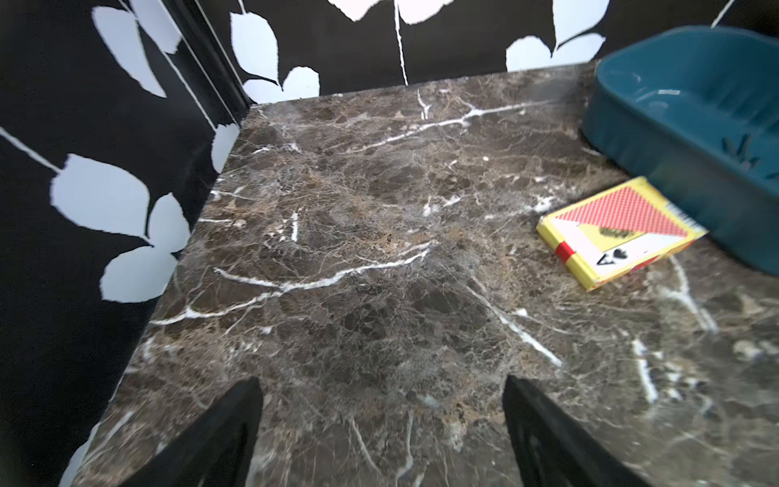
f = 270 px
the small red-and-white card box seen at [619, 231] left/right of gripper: right
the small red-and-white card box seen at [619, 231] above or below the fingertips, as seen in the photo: above
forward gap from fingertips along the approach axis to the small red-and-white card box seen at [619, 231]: 142 millimeters
